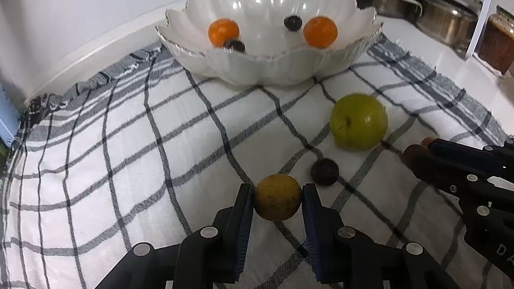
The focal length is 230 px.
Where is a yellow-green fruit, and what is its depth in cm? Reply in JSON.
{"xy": [358, 122], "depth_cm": 16.2}
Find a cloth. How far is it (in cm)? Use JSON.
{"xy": [145, 148], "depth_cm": 19.1}
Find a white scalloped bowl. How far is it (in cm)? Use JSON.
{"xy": [276, 57], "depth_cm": 17.2}
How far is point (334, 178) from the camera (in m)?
0.164
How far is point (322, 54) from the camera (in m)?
0.177
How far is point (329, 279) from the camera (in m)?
0.062
